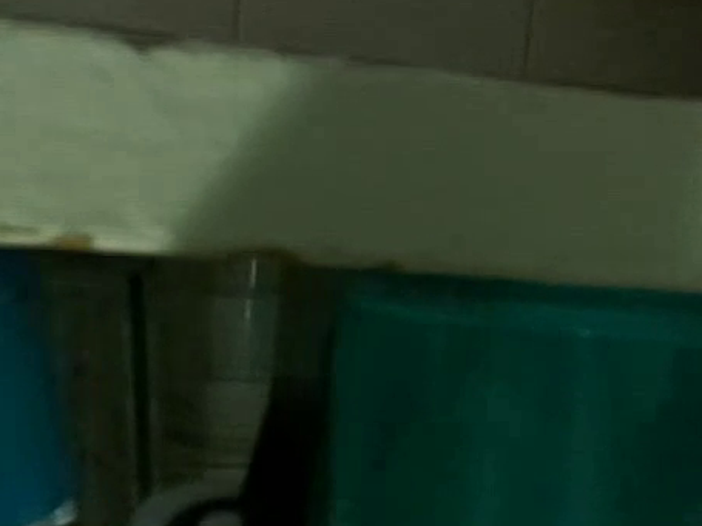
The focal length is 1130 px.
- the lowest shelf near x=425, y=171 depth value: 0.11 m.
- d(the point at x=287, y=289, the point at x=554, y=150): 0.24 m.
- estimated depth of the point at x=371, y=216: 0.11 m.
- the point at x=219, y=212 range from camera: 0.11 m.
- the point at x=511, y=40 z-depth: 0.41 m.
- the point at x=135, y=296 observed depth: 0.28 m.
